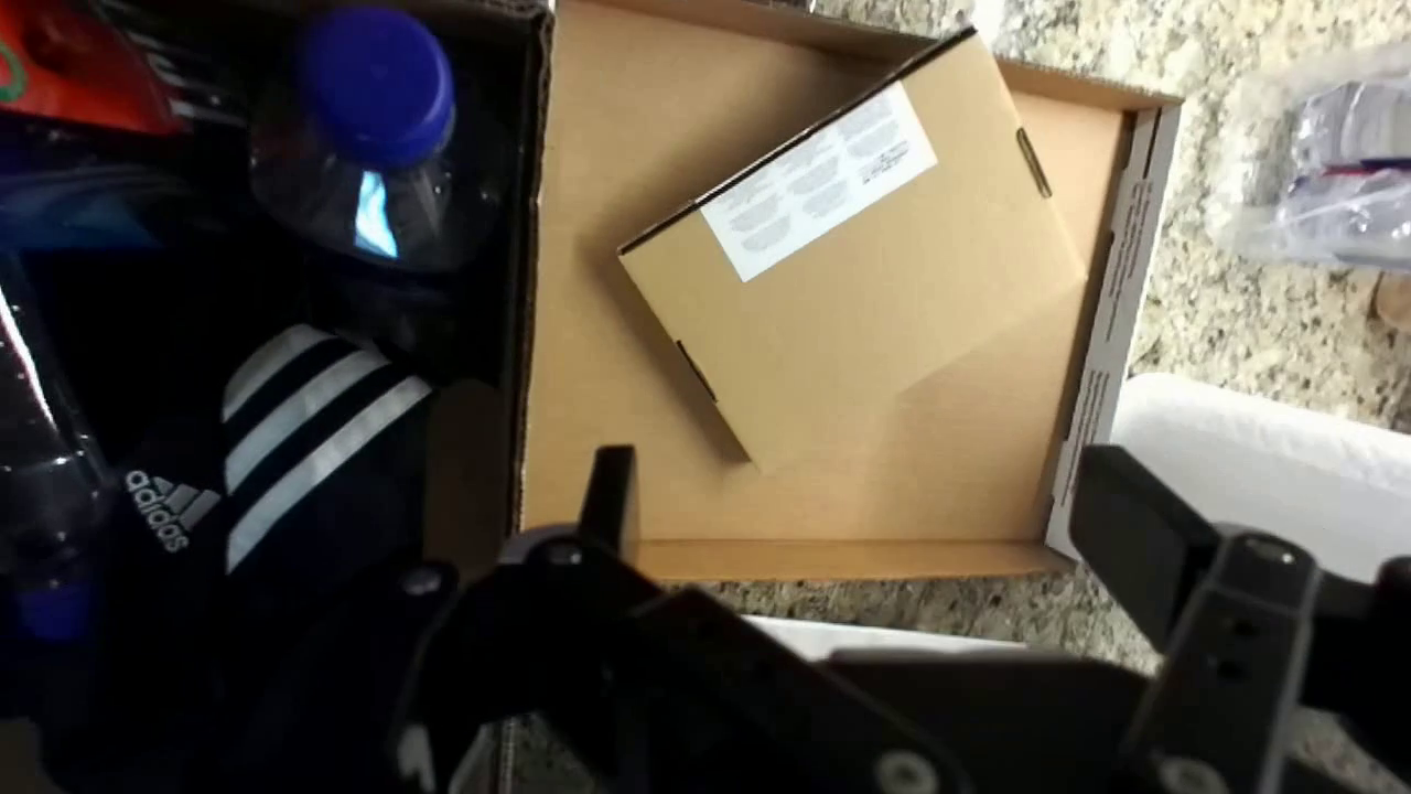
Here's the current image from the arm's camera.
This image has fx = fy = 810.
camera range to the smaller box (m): 0.468
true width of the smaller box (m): 0.220
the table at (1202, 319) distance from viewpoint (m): 0.610
